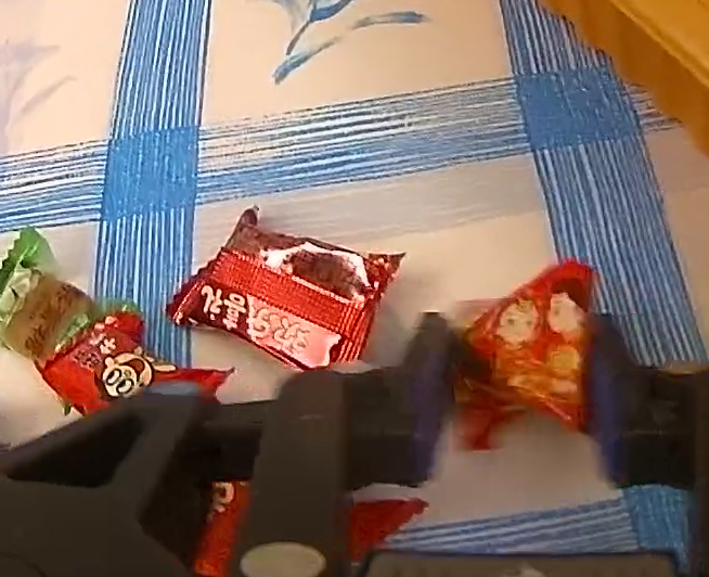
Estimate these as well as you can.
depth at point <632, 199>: 19 centimeters
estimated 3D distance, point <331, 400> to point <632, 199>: 12 centimeters
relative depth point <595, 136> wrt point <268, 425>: 10 centimeters
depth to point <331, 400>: 10 centimeters
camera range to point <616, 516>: 16 centimeters
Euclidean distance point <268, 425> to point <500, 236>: 11 centimeters
